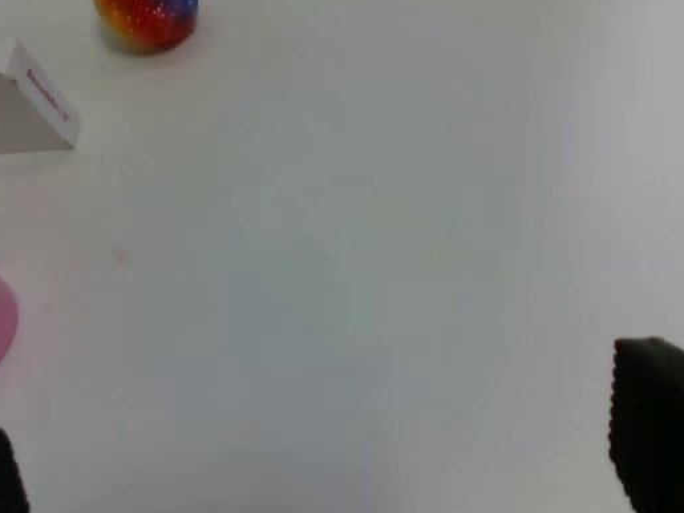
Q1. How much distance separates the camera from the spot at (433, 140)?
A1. About 45.3cm.

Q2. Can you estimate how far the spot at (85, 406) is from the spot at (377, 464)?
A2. roughly 14.4cm

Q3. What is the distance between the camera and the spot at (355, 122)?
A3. The camera is 47.1cm from the spot at (355, 122).

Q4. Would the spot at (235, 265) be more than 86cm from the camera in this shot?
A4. Nope

